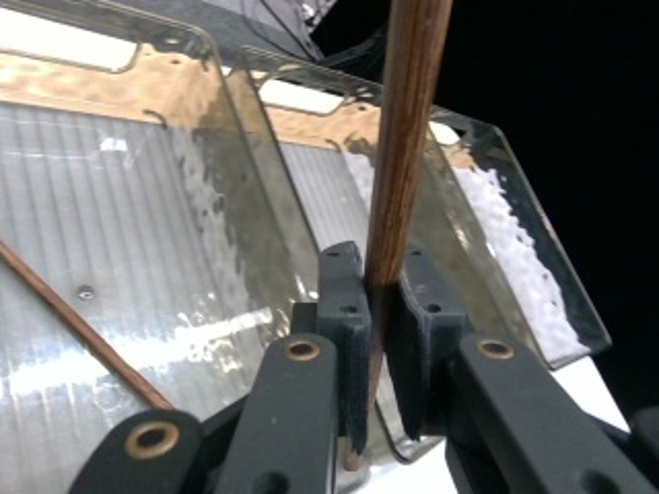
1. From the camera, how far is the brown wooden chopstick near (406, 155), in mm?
74 mm
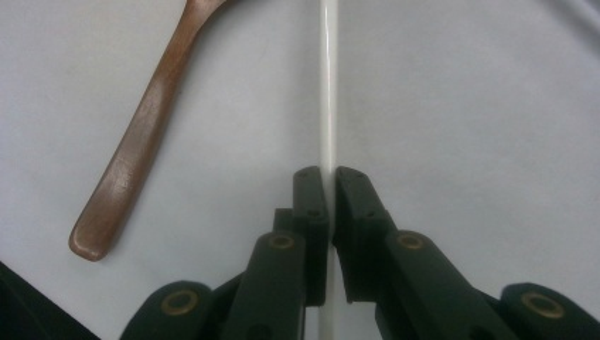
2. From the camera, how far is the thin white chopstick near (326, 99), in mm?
125 mm
